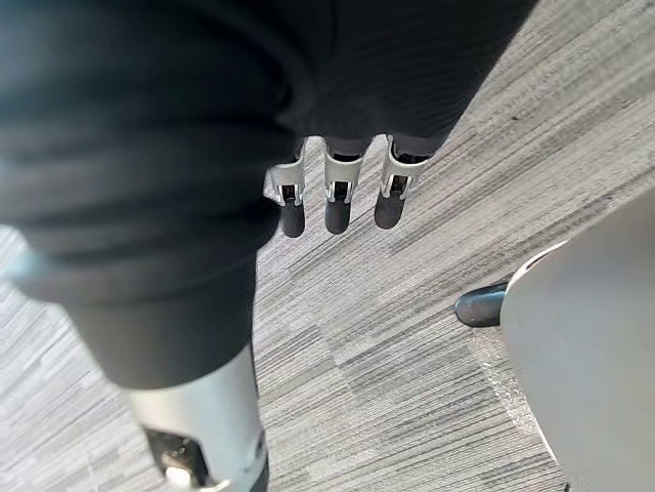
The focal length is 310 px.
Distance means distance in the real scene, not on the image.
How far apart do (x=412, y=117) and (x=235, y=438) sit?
0.09 m

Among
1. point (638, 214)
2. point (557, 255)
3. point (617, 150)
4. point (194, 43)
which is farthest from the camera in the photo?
point (617, 150)

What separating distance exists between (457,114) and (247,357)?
8.7cm

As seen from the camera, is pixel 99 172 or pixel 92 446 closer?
pixel 99 172

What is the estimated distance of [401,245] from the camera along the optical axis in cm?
61.7

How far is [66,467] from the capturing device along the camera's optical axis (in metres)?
1.13

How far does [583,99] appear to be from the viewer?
49.2cm

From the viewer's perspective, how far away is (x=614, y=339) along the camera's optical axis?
0.15 meters

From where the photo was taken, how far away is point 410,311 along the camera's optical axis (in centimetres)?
60.8

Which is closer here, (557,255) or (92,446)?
(557,255)

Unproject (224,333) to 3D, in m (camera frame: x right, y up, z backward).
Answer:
(-0.019, -0.015, -0.061)

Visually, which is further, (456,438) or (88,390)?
(88,390)

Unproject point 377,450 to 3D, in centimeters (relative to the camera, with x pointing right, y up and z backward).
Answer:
(11.6, -38.8, -62.8)

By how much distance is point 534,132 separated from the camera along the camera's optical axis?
1.708ft

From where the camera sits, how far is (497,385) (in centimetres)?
54.2

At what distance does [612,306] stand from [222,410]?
0.599 feet

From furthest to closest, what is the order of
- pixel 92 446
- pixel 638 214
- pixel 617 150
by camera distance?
pixel 92 446, pixel 617 150, pixel 638 214

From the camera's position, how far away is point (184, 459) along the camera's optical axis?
0.206 feet

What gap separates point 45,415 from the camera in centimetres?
121.0

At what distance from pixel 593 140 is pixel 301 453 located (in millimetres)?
813

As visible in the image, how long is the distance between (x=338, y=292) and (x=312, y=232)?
14.9 cm

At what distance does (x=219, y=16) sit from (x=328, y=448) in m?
0.77

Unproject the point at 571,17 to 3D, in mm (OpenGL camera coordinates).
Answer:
(416, 397, -500)
